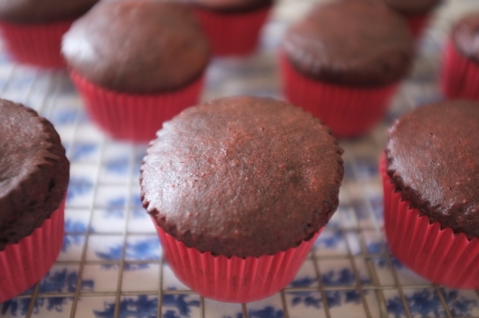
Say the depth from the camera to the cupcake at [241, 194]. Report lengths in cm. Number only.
24.8
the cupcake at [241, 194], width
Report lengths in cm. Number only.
6.8
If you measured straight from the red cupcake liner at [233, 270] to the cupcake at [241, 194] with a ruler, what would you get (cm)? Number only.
2.8
